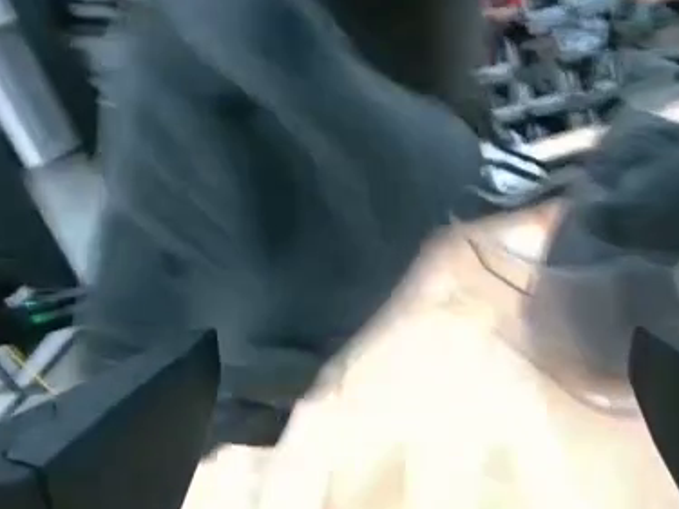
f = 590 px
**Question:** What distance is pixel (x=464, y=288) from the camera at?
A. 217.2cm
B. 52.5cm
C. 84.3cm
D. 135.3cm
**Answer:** B. 52.5cm

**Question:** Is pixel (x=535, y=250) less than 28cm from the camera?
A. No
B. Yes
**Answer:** A. No

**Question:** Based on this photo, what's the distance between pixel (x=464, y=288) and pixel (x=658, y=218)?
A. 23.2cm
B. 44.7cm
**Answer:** A. 23.2cm

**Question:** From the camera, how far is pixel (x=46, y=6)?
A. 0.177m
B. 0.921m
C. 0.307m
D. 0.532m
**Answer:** C. 0.307m

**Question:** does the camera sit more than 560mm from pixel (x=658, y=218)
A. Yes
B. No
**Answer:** B. No

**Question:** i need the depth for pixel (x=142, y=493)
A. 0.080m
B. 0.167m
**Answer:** A. 0.080m

